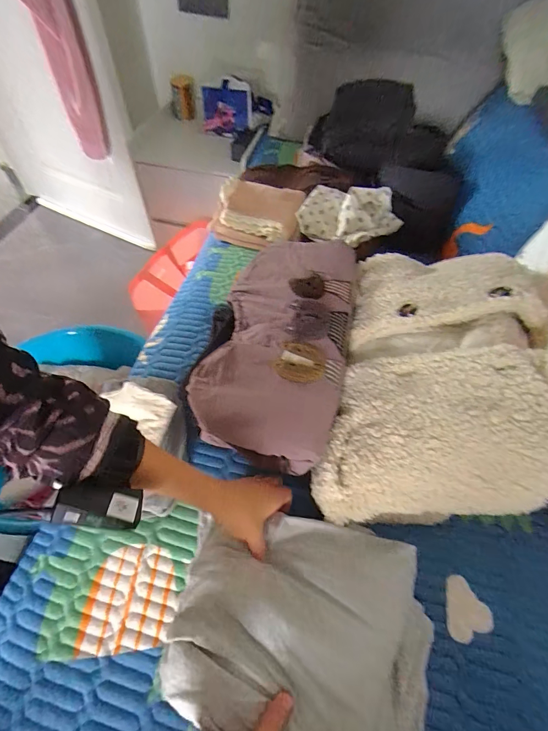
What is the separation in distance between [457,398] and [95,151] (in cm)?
141.4

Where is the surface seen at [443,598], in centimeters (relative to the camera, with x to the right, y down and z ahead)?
(20.7, 28.5, 42.1)

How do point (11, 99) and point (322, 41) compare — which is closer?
point (322, 41)

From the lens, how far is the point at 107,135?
115.4 centimetres

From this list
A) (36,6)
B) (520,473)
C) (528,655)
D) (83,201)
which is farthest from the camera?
(83,201)

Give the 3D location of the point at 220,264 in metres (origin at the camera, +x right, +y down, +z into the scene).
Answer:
(-0.121, -0.231, 0.785)

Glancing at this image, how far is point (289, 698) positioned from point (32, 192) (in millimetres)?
2077

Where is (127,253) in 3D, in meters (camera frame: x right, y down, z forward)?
(-0.672, -0.513, 1.574)

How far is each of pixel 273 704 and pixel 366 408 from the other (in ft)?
1.007

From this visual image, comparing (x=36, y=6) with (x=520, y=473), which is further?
(x=36, y=6)

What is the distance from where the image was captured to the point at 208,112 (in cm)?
116.7

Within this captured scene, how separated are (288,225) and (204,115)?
0.745 metres

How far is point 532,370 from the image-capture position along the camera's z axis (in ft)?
1.227

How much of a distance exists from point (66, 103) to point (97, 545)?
1291 millimetres

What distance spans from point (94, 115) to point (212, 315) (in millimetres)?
923

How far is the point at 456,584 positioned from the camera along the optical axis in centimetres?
42.7

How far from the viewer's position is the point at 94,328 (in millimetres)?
1059

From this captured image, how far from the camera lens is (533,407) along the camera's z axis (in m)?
0.362

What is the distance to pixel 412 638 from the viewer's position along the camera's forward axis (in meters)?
0.381

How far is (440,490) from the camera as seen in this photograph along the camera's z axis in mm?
382

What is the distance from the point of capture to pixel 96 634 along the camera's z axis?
40.9 centimetres

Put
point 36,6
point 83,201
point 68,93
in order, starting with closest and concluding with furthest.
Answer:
point 36,6 → point 68,93 → point 83,201

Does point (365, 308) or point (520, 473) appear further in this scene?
point (365, 308)
